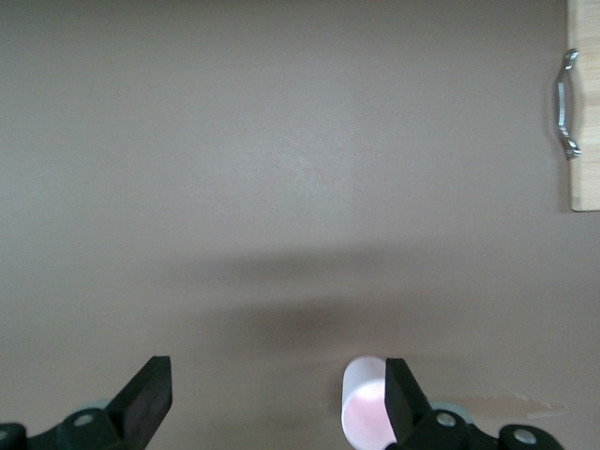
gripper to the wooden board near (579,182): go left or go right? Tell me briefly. From what I can see, right.
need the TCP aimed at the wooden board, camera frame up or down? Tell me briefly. Head up to aim at the wooden board.
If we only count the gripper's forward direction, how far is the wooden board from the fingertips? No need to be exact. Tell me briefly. Approx. 251 mm.
